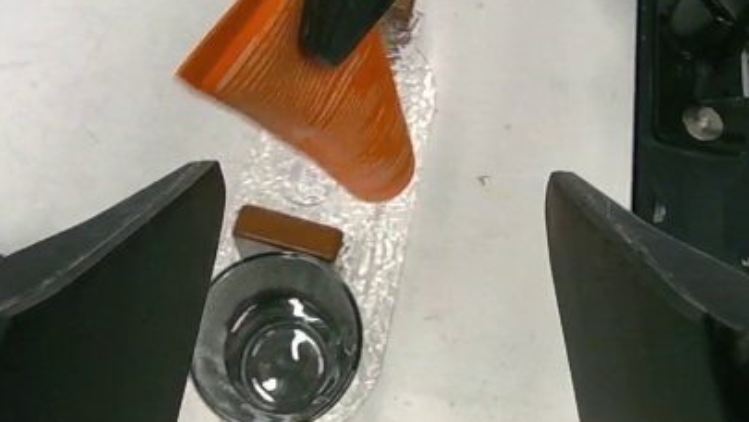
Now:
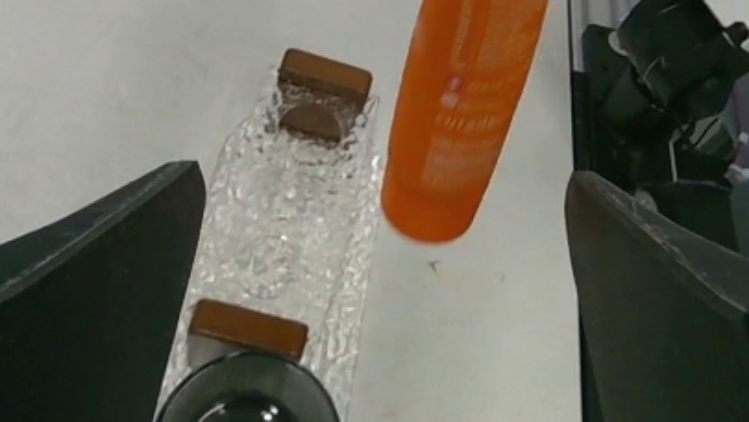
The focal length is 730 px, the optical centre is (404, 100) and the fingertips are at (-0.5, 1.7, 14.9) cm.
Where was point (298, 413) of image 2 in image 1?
[329, 309]
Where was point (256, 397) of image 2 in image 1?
[292, 293]
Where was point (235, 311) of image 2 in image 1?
[276, 217]
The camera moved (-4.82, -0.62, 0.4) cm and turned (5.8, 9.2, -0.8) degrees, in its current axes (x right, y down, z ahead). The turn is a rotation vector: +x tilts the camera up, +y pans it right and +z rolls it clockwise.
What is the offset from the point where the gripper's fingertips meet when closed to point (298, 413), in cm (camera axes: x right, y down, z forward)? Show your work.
Match in image 1: (329, 309)
Lens distortion: small
Corrected for the turn = (329, 309) rotated by (-5.8, -9.2, 0.8) degrees = (199, 398)
Parallax in x = 199 - 298 = -99 px
Pixels from centre = 199 - 404 = -205 px
Depth = (focal length * move right - pixels from centre * move ahead) / parallax = (730 * (-4.82) - (-205) * 0.4) / (-99) = (-3518.6 - (-82)) / (-99) = -3436.6 / (-99) = 34.7 cm
Right of the camera = (x - centre x) * depth / focal length = (298 - 404) * 34.7 / 730 = -5.0 cm
Down from the camera = (y - centre y) * depth / focal length = (413 - 100) * 34.7 / 730 = 14.9 cm
From the fingertips = (right, down, depth) - fingertips = (-5.0, 14.9, 34.7) - (-0.5, 1.7, 14.9) = (-4.5, 13.2, 19.8) cm
Between the fingers? no
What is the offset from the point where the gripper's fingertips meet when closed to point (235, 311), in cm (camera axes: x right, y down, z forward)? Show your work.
Match in image 1: (276, 217)
Lens distortion: small
Corrected for the turn = (276, 217) rotated by (-5.8, -9.2, 0.8) degrees = (144, 299)
Parallax in x = 144 - 235 = -91 px
Pixels from centre = 144 - 404 = -260 px
Depth = (focal length * move right - pixels from centre * move ahead) / parallax = (730 * (-4.82) - (-260) * 0.4) / (-91) = (-3518.6 - (-104)) / (-91) = -3414.6 / (-91) = 37.5 cm
Right of the camera = (x - centre x) * depth / focal length = (235 - 404) * 37.5 / 730 = -8.7 cm
Down from the camera = (y - centre y) * depth / focal length = (311 - 100) * 37.5 / 730 = 10.8 cm
From the fingertips = (right, down, depth) - fingertips = (-8.7, 10.8, 37.5) - (-0.5, 1.7, 14.9) = (-8.2, 9.1, 22.6) cm
Between the fingers? no
